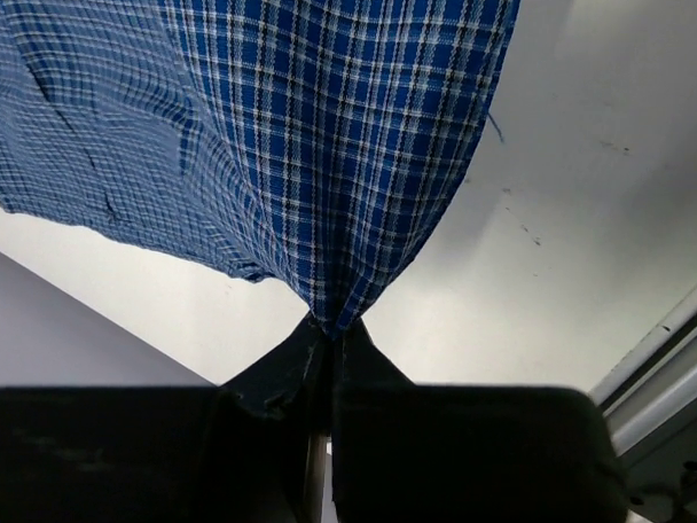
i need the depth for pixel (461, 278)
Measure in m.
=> Its depth is about 0.197 m.
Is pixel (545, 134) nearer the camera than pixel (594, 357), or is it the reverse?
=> Pixel (545, 134) is nearer the lens.
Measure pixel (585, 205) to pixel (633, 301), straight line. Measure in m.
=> The distance is about 0.044 m.
